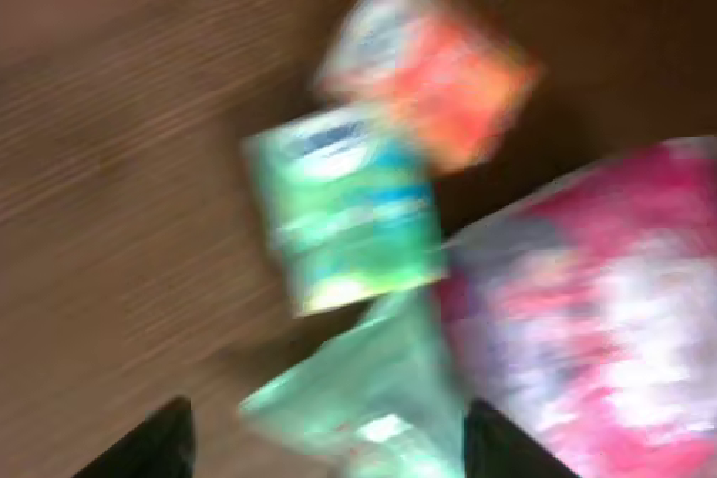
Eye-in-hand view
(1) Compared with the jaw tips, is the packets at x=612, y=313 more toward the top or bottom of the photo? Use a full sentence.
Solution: The packets at x=612, y=313 is nearer the top of the photo than the jaw tips.
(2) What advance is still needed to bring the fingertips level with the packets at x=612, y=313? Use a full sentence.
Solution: Ignoring sideways offset, the packets at x=612, y=313 is ahead of the fingertips along the tool axis by 7.9 cm.
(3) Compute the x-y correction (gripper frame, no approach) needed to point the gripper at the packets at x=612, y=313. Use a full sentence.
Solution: The in-plane displacement from the gripper axis to the packets at x=612, y=313 amounts to 11.0 cm right and 2.2 cm down.
